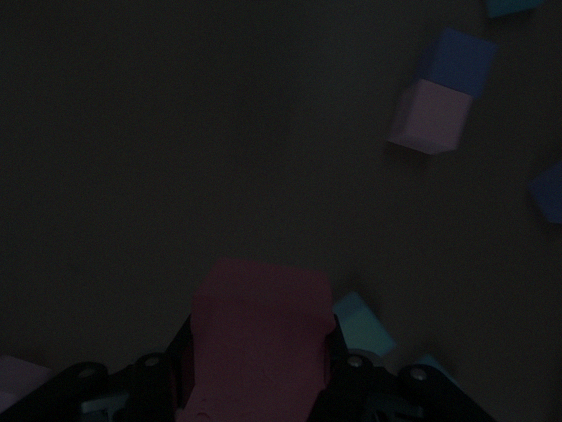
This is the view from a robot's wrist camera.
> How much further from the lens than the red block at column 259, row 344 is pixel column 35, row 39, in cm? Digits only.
27.7
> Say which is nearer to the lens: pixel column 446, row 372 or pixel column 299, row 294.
pixel column 299, row 294
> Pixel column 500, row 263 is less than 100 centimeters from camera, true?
Yes.
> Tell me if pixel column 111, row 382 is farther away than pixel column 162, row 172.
No.
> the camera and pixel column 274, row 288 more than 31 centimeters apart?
No.
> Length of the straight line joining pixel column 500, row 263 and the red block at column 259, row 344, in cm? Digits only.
42.7
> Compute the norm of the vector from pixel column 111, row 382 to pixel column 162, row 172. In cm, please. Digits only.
34.9
